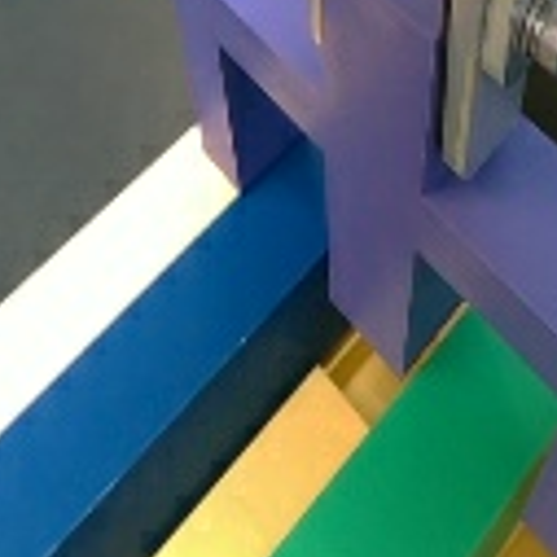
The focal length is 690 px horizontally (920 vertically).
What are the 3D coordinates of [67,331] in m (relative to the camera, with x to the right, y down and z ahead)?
(-0.073, 0.013, 0.255)

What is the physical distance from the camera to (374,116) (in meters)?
0.141

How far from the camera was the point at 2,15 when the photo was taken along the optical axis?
0.419 meters

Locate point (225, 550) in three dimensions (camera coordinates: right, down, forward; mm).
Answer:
(-15, 60, 211)

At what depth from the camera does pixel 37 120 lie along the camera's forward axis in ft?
1.241

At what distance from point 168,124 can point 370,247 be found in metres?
0.212

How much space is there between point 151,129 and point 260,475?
187 mm

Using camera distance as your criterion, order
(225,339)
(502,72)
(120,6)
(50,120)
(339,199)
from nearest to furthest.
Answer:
(502,72)
(339,199)
(225,339)
(50,120)
(120,6)

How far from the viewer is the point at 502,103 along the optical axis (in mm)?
125

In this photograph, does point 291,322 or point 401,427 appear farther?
point 291,322

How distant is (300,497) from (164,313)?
2.31 inches

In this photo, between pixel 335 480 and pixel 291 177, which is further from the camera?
pixel 291 177

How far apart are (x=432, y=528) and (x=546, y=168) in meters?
0.076

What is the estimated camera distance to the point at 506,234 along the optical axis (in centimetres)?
13.6

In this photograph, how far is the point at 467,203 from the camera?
0.140 metres

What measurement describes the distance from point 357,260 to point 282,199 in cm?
5.3

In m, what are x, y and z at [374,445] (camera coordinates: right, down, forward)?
(0.026, 0.034, 0.186)

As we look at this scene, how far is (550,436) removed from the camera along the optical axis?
7.04 inches

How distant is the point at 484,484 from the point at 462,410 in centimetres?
1.7

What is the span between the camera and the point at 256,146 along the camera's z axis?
0.733 feet

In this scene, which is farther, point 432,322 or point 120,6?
point 120,6

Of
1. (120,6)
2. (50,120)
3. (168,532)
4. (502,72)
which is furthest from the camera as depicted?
(120,6)

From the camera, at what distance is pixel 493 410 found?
0.604 feet
